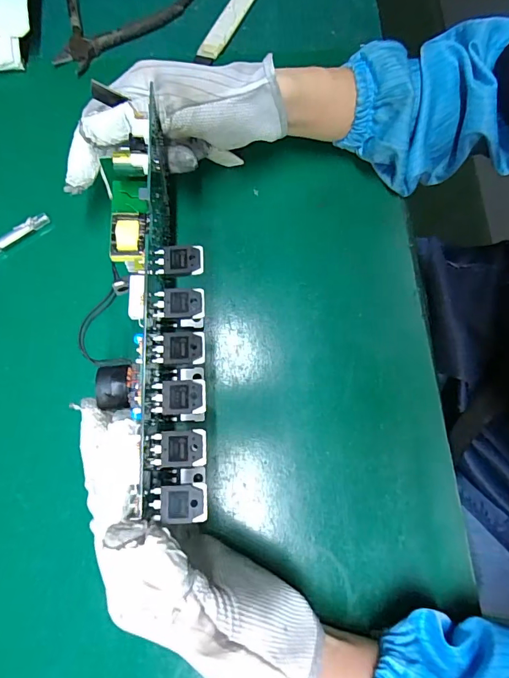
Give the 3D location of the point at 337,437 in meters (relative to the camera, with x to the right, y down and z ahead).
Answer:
(0.060, 0.069, 0.306)

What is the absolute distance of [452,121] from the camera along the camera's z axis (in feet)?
1.058

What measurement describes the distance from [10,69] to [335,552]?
0.489 m

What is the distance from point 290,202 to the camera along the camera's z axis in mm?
354

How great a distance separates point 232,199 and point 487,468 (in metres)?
0.326

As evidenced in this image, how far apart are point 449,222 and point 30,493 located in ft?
1.965

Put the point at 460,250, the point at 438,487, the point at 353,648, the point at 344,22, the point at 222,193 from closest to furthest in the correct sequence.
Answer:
the point at 353,648
the point at 438,487
the point at 222,193
the point at 344,22
the point at 460,250

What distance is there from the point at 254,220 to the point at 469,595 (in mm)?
307

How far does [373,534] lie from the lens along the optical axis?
0.293m

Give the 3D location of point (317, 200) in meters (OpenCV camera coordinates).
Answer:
(0.055, -0.122, 0.356)

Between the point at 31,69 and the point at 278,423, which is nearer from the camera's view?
the point at 278,423

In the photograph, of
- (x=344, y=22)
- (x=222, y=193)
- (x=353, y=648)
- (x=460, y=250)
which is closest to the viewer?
(x=353, y=648)

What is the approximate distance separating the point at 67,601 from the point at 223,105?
33.3 centimetres

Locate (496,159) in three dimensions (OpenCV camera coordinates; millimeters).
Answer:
(198, -148, 332)

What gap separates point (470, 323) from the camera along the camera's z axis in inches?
15.19

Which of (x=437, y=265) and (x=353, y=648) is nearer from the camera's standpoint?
(x=353, y=648)

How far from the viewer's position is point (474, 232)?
1.962 ft

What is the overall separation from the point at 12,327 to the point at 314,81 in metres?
0.294

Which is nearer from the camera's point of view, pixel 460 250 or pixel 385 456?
pixel 385 456

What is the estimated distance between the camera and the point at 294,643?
0.223m

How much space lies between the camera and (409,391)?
1.034 feet

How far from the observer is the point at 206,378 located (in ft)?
1.017

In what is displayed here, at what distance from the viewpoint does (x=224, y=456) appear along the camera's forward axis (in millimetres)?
301
